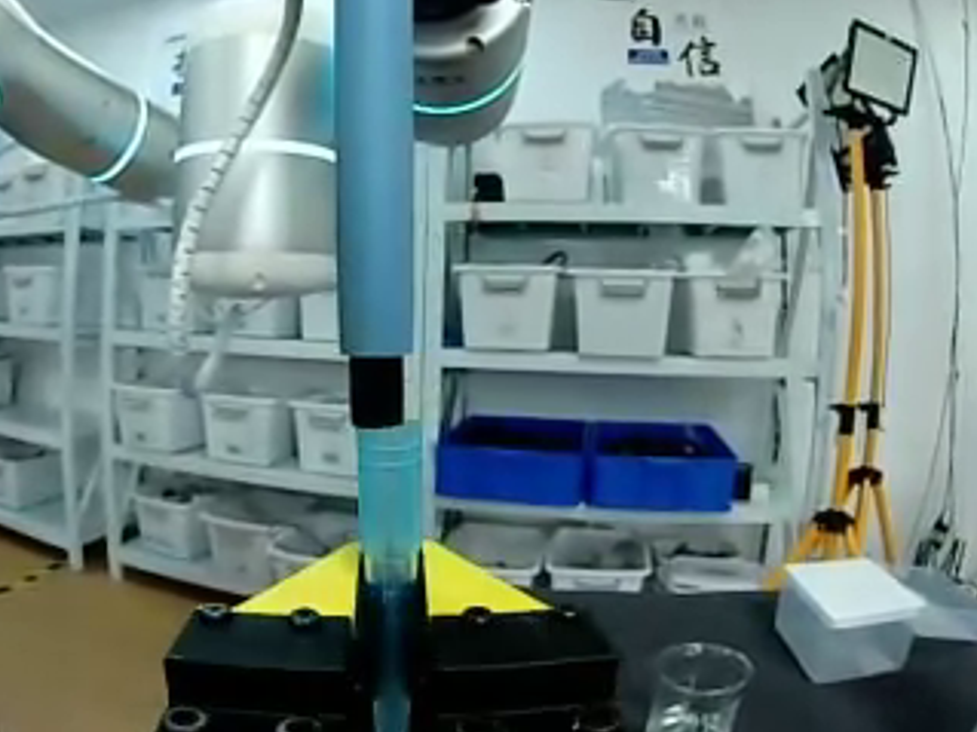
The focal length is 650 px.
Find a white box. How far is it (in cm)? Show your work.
Position in the image: (500, 295)
Edge pixels: (463, 307), (552, 307)
Size in the image = 552 − 463 = 89 px
True size ≈ 24.4 cm
Depth = focal length × true size / size in the image = 650 × 24.4 / 89 = 178.2 cm
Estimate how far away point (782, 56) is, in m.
2.030
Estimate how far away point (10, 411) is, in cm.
267.5
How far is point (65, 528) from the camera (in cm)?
233.1
